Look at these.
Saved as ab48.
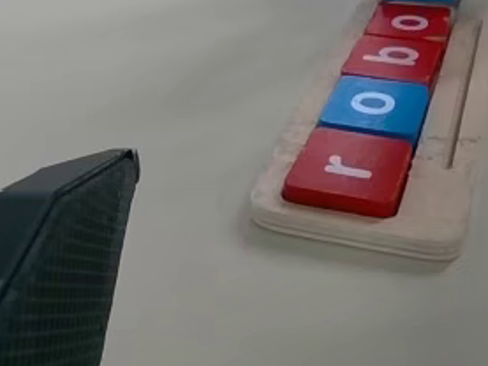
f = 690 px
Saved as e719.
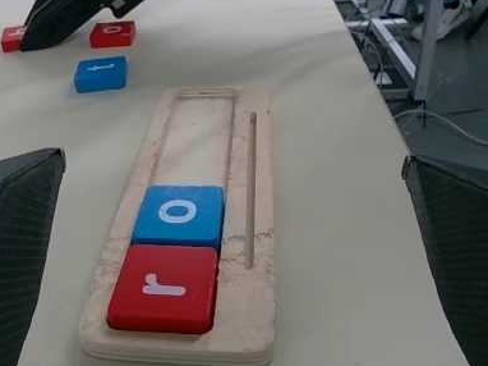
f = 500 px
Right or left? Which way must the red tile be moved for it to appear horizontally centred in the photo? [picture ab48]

left

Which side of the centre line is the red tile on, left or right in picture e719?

left

